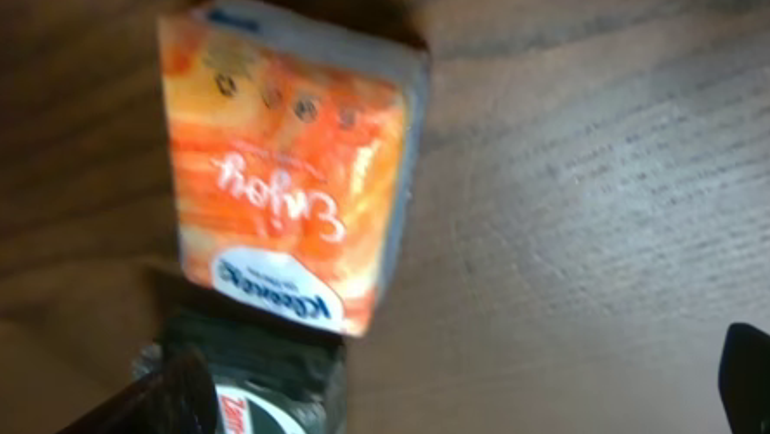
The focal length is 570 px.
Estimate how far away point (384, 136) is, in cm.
11.3
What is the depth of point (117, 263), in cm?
18.9
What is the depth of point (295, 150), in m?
0.117
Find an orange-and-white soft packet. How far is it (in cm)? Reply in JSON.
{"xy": [293, 92], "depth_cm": 11.1}
